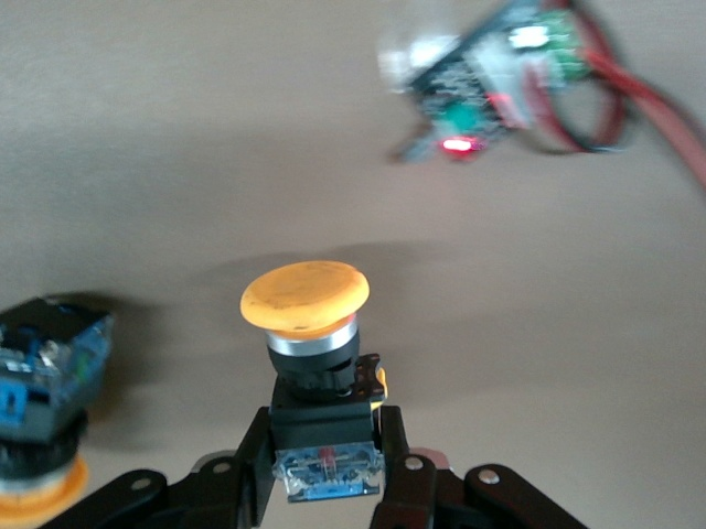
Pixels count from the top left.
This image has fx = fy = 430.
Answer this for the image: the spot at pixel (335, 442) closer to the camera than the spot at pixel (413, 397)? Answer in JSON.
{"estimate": true}
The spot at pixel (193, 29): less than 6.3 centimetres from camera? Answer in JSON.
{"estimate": false}
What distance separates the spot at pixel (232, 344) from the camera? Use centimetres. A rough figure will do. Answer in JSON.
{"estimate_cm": 18}
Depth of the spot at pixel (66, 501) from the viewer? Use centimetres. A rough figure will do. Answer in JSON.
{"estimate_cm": 17}
